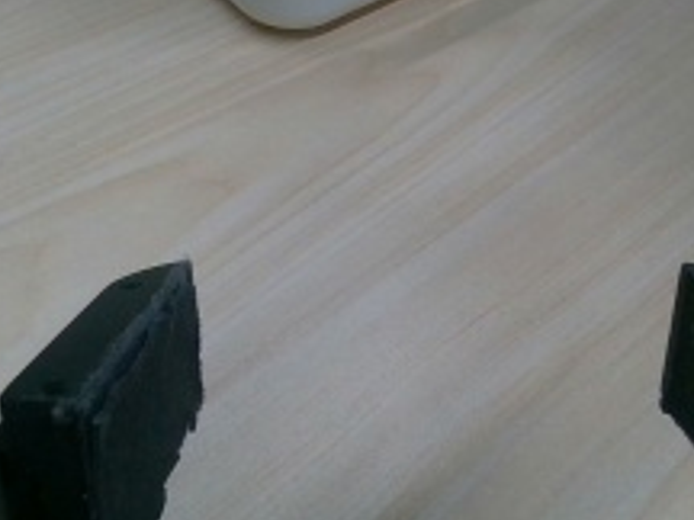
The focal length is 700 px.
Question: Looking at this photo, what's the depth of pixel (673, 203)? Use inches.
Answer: 8.2in

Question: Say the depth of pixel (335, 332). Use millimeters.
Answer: 177mm

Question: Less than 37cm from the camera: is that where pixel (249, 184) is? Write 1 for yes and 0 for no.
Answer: 1

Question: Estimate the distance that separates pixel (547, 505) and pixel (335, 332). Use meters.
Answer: 0.065m

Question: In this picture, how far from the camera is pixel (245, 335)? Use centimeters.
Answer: 17.5cm

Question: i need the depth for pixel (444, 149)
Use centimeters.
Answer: 21.4cm

